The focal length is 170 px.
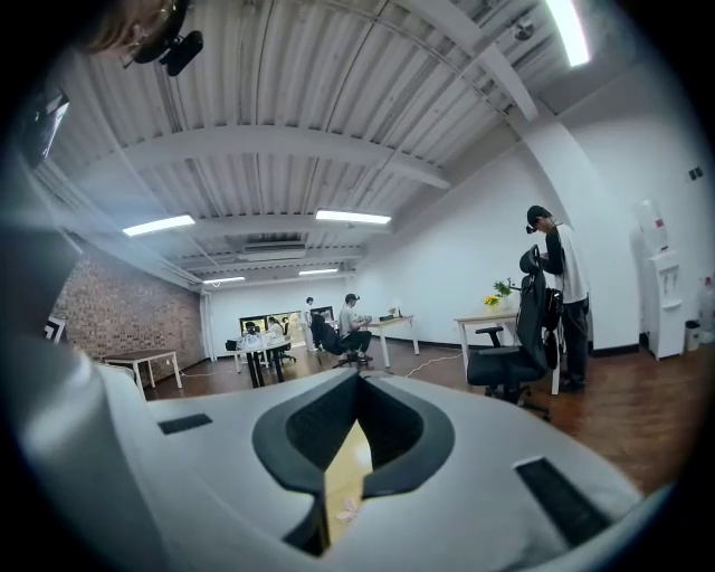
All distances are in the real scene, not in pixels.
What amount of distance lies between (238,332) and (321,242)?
12.829 ft

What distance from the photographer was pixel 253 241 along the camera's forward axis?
3.44 metres

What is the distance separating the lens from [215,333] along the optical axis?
4.28 meters

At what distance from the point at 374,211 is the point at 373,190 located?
670 mm

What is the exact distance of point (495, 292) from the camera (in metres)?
1.98

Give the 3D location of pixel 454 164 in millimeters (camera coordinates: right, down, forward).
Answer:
(1457, -1834, 2068)

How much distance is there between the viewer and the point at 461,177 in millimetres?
2019

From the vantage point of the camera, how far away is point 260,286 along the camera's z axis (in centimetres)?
507.0

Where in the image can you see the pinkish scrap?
(348,511)

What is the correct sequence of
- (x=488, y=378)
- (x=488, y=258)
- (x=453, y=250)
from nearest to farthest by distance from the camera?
1. (x=488, y=378)
2. (x=488, y=258)
3. (x=453, y=250)

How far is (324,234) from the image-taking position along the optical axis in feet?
12.75

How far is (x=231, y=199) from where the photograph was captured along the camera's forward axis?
6.711ft

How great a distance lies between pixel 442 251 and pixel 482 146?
1.73 meters

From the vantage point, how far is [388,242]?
4.00 meters

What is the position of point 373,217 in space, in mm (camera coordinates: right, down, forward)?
(216, -1004, 2427)

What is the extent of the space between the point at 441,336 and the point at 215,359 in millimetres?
6428

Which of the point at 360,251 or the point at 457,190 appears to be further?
the point at 360,251
